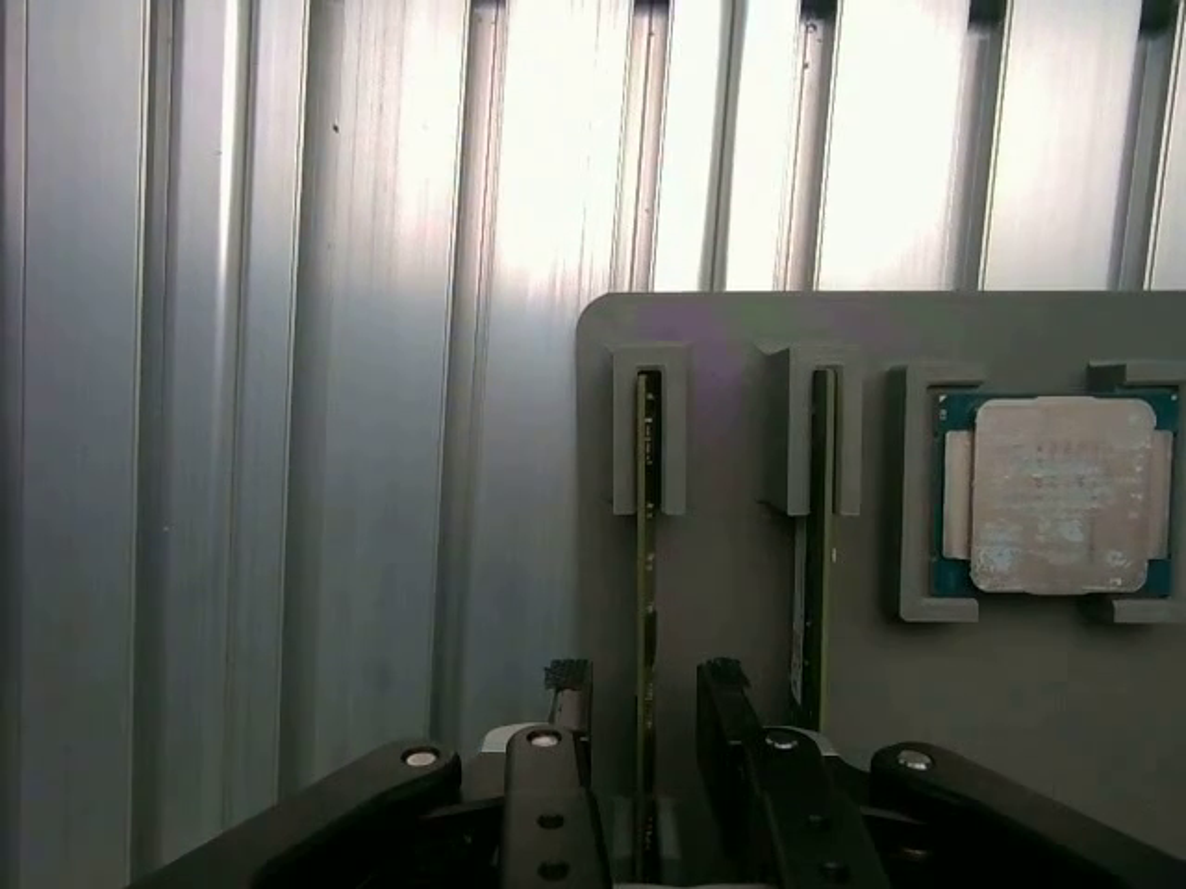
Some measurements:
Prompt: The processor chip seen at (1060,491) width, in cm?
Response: About 4.4 centimeters, judging by the image.

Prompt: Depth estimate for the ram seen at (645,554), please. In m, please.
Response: It's 0.157 meters away.

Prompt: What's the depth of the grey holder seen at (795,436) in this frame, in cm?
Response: Depth: 15.3 centimeters.

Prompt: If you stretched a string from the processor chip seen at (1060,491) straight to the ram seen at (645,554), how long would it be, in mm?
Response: The distance is about 92 millimeters.

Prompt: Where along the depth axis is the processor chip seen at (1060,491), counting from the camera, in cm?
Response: It's 15.8 centimeters away.

